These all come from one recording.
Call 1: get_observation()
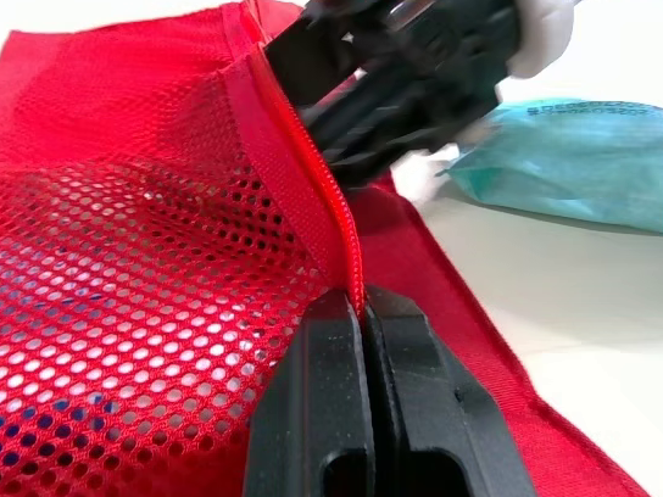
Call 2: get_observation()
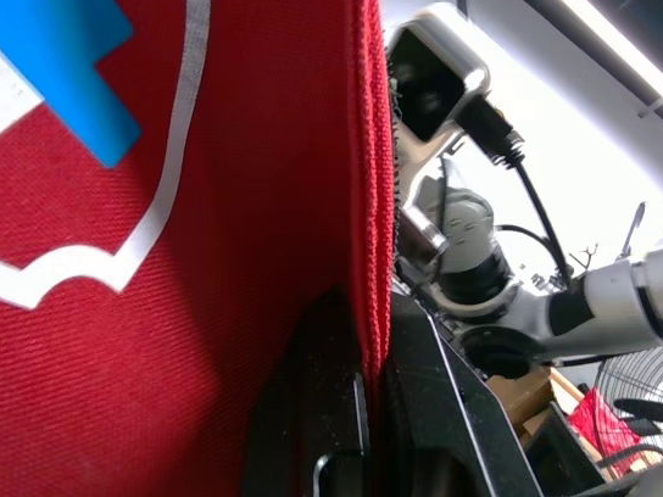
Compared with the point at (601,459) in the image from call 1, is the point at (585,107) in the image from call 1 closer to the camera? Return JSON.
{"value": false}
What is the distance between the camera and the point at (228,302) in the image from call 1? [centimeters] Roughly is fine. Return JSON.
{"value_cm": 12}
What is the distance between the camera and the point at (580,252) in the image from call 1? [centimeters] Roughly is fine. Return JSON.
{"value_cm": 18}
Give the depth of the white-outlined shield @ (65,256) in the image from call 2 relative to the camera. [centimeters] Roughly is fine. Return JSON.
{"value_cm": 7}
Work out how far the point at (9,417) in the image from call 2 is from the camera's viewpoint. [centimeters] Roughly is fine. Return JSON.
{"value_cm": 7}
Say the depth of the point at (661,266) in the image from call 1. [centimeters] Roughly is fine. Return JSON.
{"value_cm": 17}
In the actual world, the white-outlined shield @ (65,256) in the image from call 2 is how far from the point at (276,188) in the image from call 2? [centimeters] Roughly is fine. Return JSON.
{"value_cm": 4}
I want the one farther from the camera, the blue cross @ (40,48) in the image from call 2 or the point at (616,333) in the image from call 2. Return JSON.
{"value": "point at (616,333) in the image from call 2"}
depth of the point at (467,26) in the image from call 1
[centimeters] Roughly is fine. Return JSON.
{"value_cm": 13}
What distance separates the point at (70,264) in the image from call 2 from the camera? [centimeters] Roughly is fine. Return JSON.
{"value_cm": 7}
